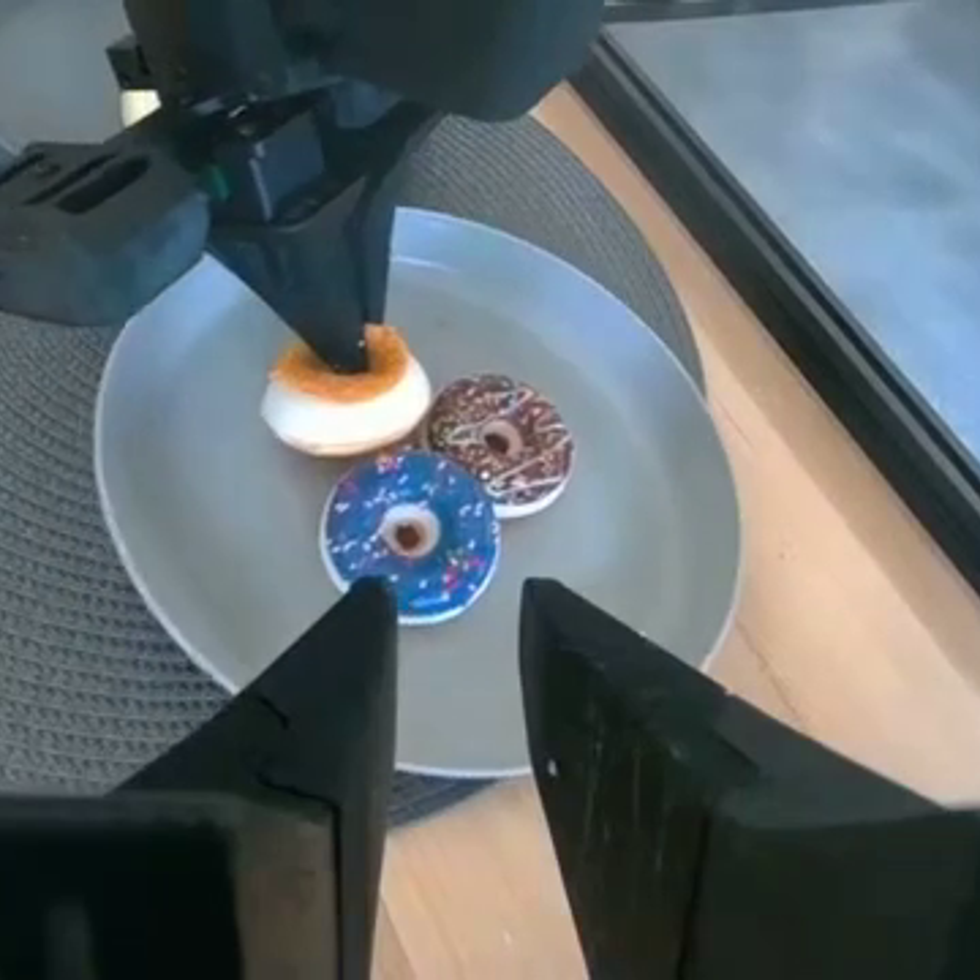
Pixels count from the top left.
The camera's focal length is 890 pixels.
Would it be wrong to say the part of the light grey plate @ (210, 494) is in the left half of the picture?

no

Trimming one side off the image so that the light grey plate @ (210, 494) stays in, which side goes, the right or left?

right

